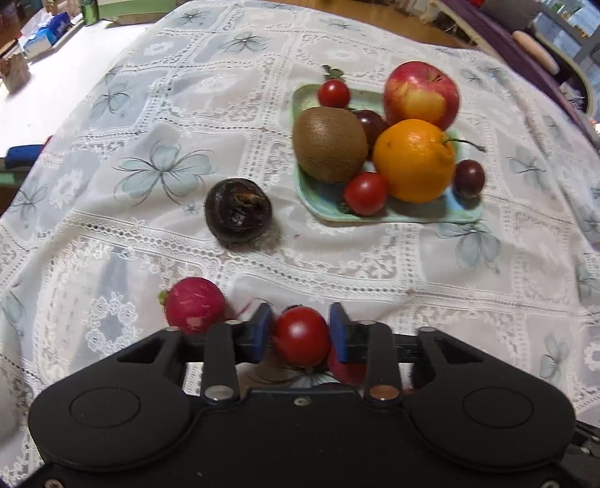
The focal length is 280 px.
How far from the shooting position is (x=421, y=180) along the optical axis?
0.19 metres

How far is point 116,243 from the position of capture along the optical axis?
159mm

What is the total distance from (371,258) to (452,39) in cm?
234.7

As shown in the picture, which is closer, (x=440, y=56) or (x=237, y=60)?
(x=237, y=60)

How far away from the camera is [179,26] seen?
12.77 inches

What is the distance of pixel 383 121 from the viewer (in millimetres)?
220

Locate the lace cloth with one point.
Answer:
(250, 269)

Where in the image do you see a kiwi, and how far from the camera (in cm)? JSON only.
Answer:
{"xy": [330, 144], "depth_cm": 18.7}

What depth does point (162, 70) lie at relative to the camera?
260 mm

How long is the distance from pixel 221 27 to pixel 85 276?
1.338 feet

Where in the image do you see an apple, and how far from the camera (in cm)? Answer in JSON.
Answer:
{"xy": [421, 94], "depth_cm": 19.6}

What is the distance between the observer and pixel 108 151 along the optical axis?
0.687 feet

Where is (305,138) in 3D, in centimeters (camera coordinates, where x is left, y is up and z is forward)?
(-0.1, 7.6, 19.0)

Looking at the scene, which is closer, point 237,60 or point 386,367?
point 386,367

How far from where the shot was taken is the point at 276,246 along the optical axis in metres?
0.19

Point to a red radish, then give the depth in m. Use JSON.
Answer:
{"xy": [193, 304], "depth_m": 0.134}

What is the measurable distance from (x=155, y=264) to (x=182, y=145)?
10.4 centimetres

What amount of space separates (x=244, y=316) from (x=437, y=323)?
0.461ft

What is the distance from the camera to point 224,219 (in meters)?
0.16

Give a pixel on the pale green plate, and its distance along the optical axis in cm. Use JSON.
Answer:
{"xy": [322, 210], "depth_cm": 20.7}

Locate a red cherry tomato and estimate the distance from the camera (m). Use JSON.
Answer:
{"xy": [300, 338], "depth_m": 0.139}

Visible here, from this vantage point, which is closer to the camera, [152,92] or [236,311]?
[236,311]

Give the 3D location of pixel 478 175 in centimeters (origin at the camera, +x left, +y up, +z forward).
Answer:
(-16.5, 6.5, 22.2)
